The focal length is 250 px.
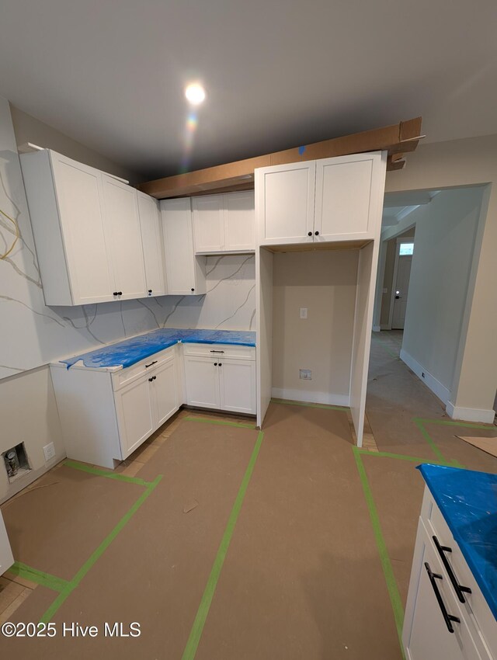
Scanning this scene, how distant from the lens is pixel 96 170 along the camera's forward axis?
2020 mm

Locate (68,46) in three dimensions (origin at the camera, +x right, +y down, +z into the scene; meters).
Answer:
(-0.98, -1.54, 1.35)

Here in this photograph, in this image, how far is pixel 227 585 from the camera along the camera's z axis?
4.25 feet

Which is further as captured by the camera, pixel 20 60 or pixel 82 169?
pixel 82 169

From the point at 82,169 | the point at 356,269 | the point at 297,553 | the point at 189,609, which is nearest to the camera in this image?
the point at 189,609

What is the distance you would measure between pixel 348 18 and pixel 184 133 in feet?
4.55

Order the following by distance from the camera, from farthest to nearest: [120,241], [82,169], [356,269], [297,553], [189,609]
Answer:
[356,269], [120,241], [82,169], [297,553], [189,609]

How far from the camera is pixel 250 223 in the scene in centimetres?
254

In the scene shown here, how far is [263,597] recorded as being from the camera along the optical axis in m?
1.25

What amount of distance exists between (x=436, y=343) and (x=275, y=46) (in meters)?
3.57

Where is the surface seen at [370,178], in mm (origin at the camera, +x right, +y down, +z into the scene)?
(918, -1147, 1871)

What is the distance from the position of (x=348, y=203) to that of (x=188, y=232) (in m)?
1.66

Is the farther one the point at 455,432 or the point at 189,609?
the point at 455,432

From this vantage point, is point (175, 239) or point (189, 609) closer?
point (189, 609)

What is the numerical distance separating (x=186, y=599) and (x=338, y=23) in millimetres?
2996

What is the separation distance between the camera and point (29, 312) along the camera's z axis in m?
1.86

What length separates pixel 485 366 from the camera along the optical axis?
103 inches

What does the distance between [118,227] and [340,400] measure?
3018mm

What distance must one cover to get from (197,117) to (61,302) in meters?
1.78

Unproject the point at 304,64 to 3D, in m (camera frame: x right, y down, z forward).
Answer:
(0.34, -1.59, 1.49)

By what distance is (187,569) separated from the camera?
137 centimetres

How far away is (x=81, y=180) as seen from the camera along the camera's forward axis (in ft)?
6.23

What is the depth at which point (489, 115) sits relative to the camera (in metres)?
1.97
